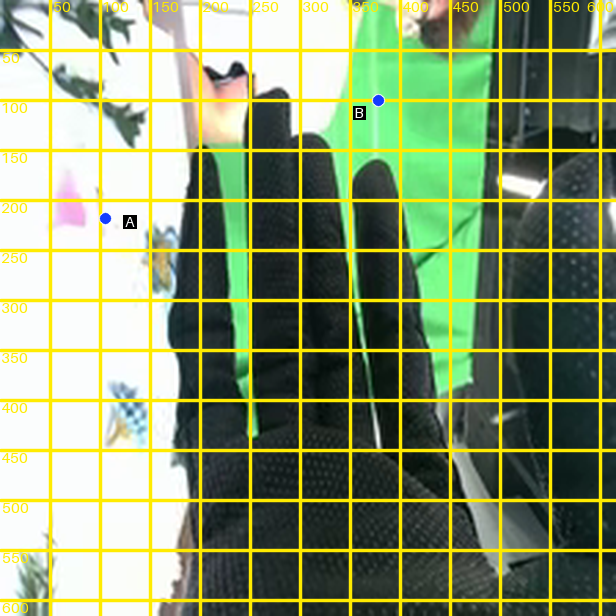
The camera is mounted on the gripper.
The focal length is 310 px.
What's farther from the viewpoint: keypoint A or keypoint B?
keypoint B

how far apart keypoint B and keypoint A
approximately 99.4 centimeters

